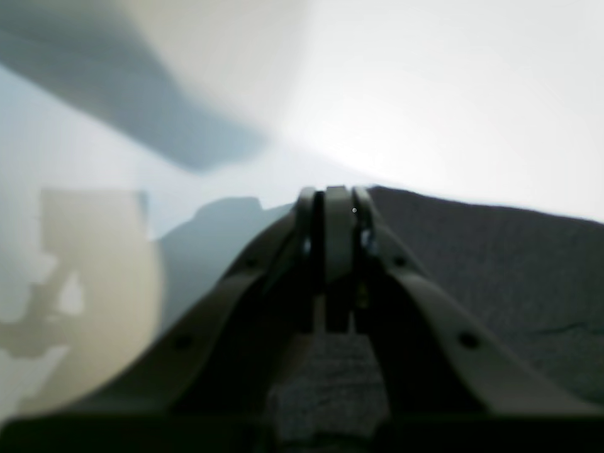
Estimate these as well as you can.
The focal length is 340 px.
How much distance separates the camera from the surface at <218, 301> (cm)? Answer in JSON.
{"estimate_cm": 7.4}
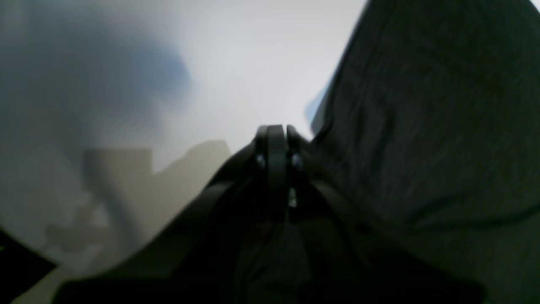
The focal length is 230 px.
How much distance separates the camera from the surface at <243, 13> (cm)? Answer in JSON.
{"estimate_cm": 18.5}
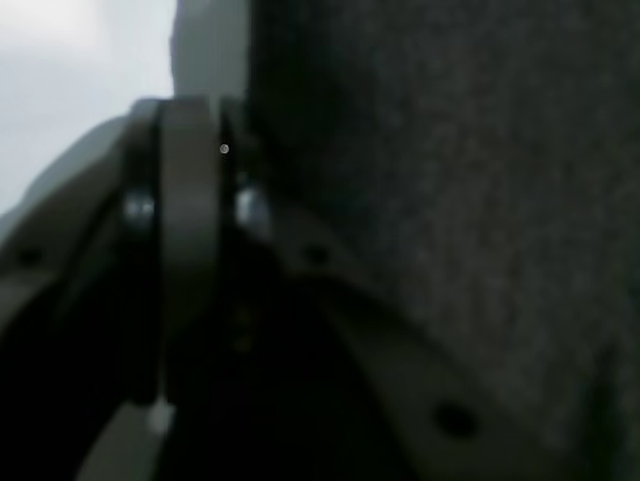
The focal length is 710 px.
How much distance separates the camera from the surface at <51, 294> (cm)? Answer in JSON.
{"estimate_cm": 7.5}
